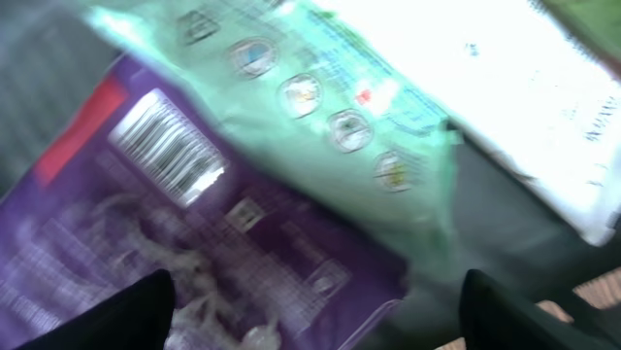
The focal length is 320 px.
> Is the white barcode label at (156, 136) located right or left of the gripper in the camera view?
Left.
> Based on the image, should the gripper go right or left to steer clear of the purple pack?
Right.
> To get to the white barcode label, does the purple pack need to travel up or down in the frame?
Up.
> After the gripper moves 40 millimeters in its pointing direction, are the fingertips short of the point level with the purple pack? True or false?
False.
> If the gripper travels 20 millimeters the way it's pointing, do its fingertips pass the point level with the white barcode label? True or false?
False.
